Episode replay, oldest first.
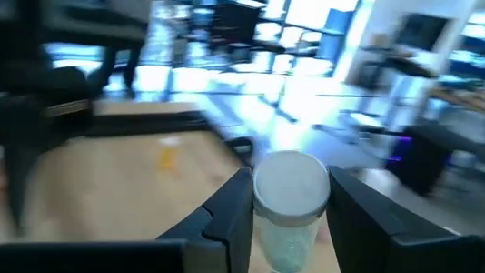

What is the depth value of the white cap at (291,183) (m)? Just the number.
0.10

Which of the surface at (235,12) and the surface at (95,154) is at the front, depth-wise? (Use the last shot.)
surface at (95,154)

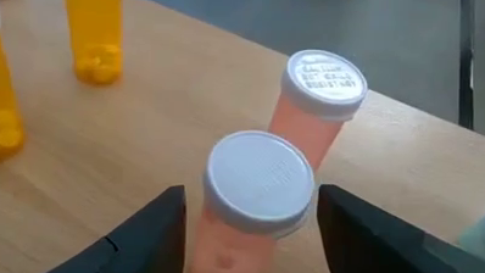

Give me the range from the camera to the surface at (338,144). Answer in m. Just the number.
0.18

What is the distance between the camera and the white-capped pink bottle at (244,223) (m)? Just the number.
0.09

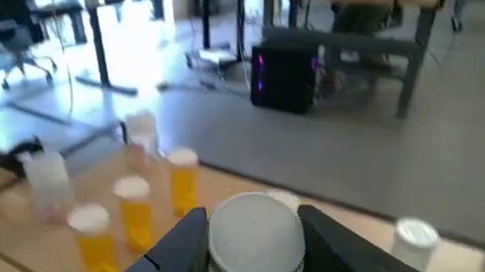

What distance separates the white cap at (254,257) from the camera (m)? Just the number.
0.09

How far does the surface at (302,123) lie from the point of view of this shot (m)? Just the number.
2.75

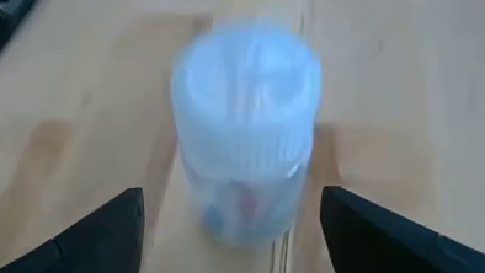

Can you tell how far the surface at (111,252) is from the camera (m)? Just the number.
0.07

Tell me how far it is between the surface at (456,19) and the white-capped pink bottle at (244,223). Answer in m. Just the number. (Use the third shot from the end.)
2.92

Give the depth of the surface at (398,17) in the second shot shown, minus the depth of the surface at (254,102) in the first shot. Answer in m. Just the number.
-1.14

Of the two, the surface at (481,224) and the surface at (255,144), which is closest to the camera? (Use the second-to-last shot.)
surface at (481,224)

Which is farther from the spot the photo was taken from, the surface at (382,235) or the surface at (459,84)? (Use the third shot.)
surface at (459,84)

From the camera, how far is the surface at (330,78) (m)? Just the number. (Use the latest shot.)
0.16

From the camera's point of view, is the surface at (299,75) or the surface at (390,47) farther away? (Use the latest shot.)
surface at (390,47)

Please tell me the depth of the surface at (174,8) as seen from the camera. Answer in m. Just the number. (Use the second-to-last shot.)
4.81

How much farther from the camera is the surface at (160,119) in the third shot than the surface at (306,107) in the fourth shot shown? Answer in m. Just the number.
2.70

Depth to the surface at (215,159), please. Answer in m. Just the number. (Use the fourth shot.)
0.09

